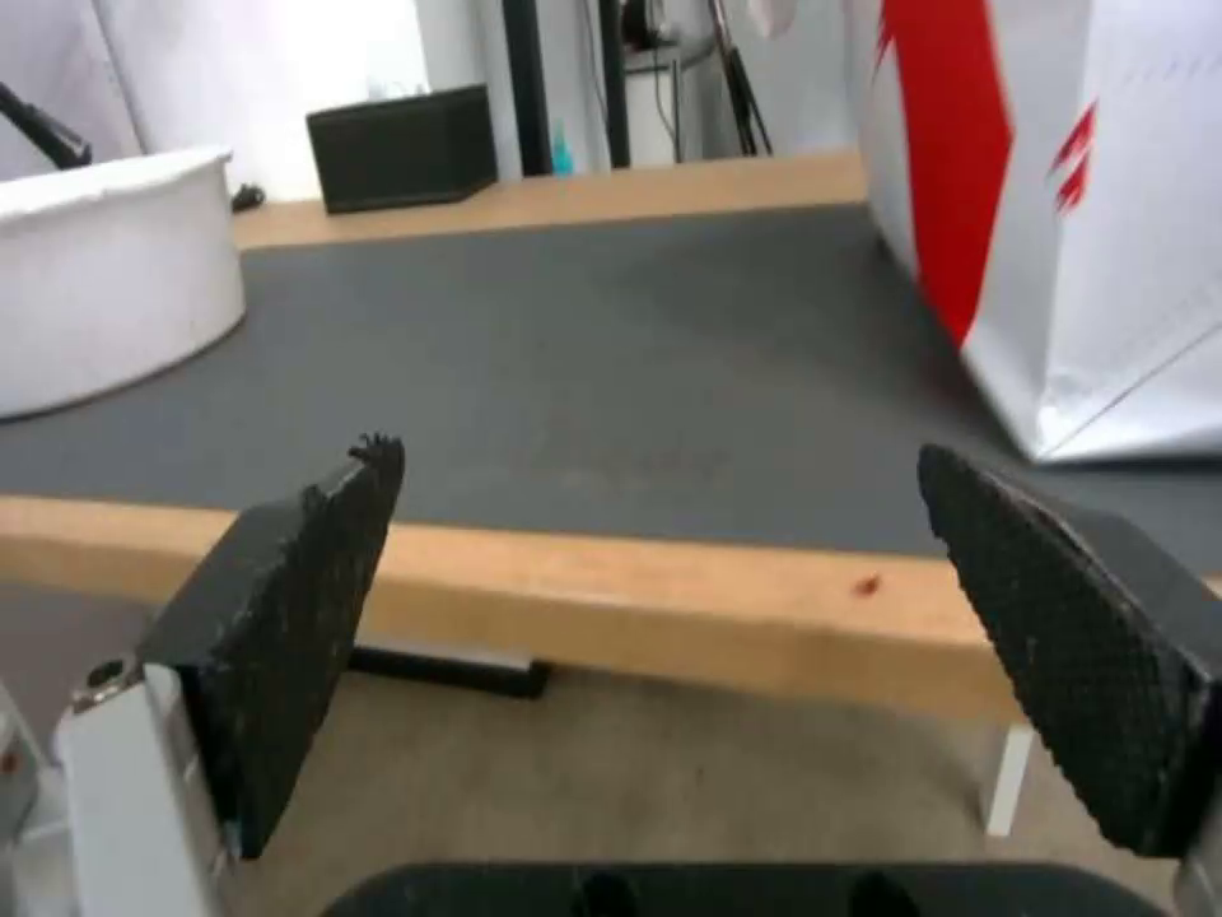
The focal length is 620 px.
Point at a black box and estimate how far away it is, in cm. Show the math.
Location: (401, 150)
Opposite edges: (318, 166), (491, 139)
Size in pixels = sqrt((491 - 318)**2 + (166 - 139)**2) = 175 px
Physical size ~ 22.2 cm
Distance from the camera = focal length * physical size / size in pixels = 620 * 22.2 / 175 = 78.7 cm
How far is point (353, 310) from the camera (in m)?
0.503
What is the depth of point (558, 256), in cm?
54.4
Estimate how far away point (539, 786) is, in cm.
113.2
